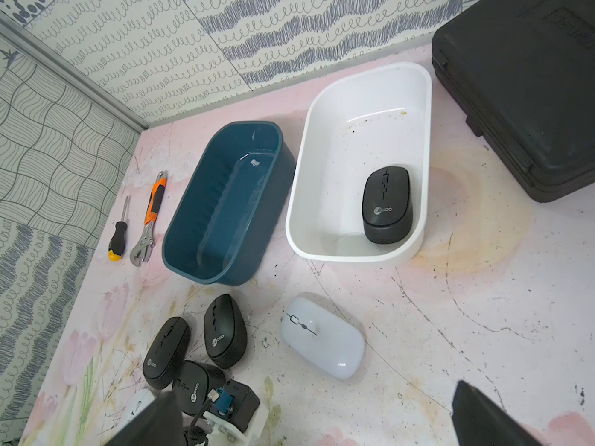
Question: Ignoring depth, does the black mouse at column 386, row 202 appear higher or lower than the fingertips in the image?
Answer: higher

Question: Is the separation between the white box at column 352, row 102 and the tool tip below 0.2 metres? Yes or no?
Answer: no

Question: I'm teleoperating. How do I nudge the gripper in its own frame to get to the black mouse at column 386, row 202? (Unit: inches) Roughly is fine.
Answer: right 3 inches, down 1 inch and forward 10 inches

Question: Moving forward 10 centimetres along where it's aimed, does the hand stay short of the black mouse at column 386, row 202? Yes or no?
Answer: yes

